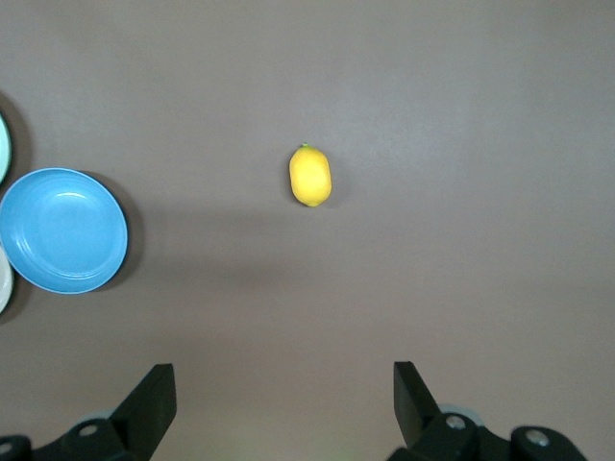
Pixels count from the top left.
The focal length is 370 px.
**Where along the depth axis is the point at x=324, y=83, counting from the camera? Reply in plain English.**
The camera is separated from the point at x=324, y=83 by 55.4 cm.

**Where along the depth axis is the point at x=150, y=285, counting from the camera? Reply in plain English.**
The camera is separated from the point at x=150, y=285 by 60.9 cm.

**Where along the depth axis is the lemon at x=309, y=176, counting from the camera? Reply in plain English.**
The camera is separated from the lemon at x=309, y=176 by 52.9 cm.

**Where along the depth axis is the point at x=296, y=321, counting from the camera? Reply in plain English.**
The camera is separated from the point at x=296, y=321 by 62.0 cm.

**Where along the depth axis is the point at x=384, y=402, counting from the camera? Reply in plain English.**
The camera is separated from the point at x=384, y=402 by 64.6 cm.

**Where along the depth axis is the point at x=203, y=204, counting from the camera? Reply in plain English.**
The camera is separated from the point at x=203, y=204 by 58.6 cm.

